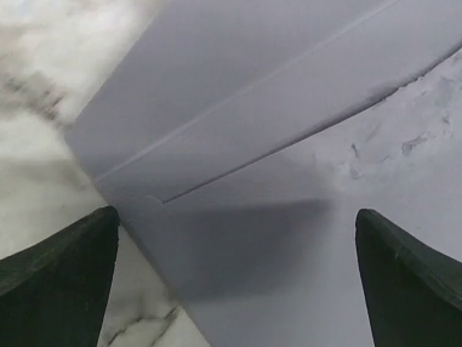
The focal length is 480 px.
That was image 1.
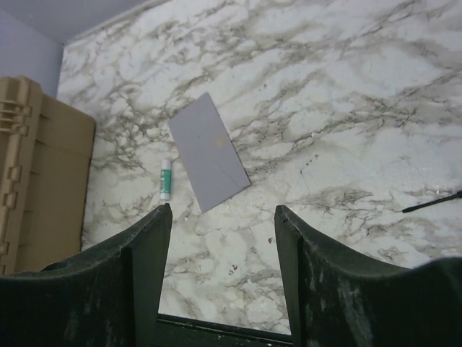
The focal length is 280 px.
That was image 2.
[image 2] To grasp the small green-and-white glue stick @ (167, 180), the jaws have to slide left.
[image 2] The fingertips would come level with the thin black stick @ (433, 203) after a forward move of 131 millimetres.
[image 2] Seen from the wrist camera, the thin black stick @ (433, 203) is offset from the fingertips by 275 millimetres to the right.
